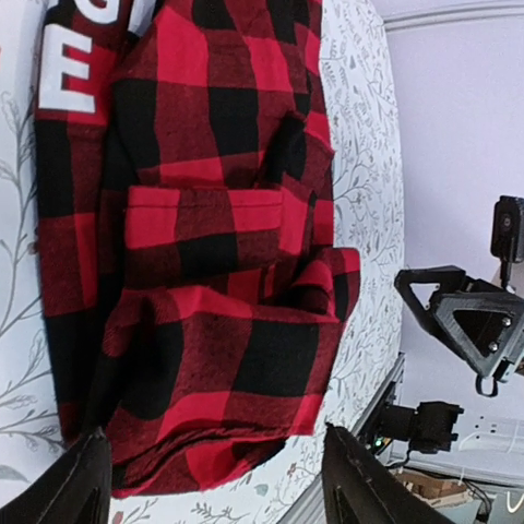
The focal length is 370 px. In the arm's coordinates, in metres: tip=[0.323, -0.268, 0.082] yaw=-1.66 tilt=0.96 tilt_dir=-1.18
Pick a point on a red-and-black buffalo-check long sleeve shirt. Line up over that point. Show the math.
Red-and-black buffalo-check long sleeve shirt: at (225, 300)
Going straight down, the gripper lands at: (98, 389)
Error right in the image ~ 0.046 m
Error up in the image ~ 0.031 m
Image right, in the arm's axes = (cos(yaw), sin(yaw)) = (cos(-1.66), sin(-1.66)) = (-0.089, -0.996)
Image up, in the arm's axes = (-sin(yaw), cos(yaw)) = (0.996, -0.089)
Move = error right * image right + error up * image up = 0.046 * (-0.089, -0.996) + 0.031 * (0.996, -0.089) = (0.027, -0.049) m
New position = tip + move = (0.323, -0.268) + (0.027, -0.049) = (0.350, -0.317) m
Distance to move = sqrt(0.027**2 + (-0.049)**2) = 0.056 m
Lined up before the move (within 0.02 m)? 0.056 >= 0.02, so no
